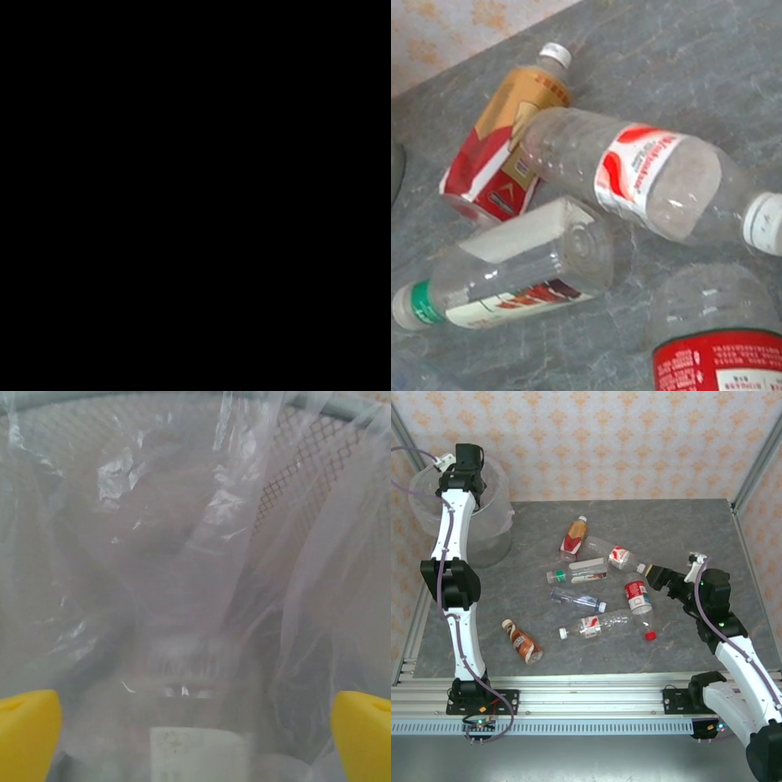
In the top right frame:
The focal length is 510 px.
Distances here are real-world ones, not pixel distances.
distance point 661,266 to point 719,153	0.089 meters
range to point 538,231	0.331 meters
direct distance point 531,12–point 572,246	0.409 meters
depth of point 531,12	0.633 meters
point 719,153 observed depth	0.304 meters
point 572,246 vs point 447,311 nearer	point 572,246
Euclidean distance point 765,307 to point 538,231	0.143 meters
